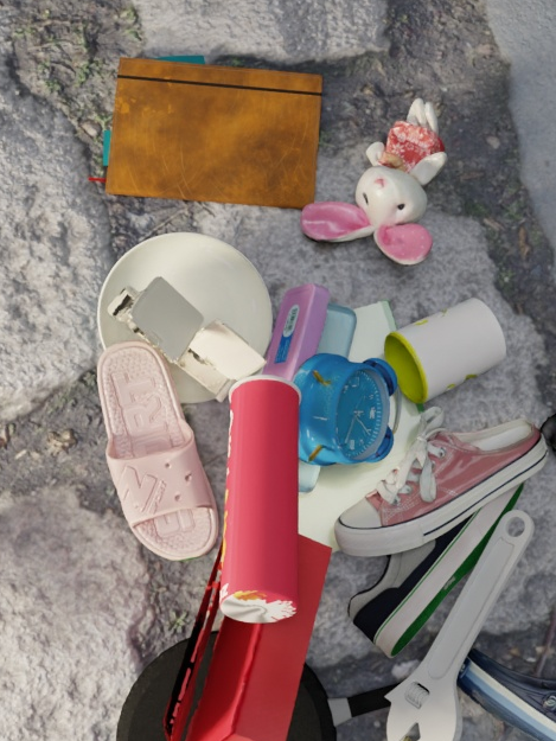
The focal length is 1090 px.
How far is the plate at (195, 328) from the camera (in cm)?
116.0
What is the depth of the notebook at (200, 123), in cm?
123.9
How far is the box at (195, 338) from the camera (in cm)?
105.4
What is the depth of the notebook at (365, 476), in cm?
118.5
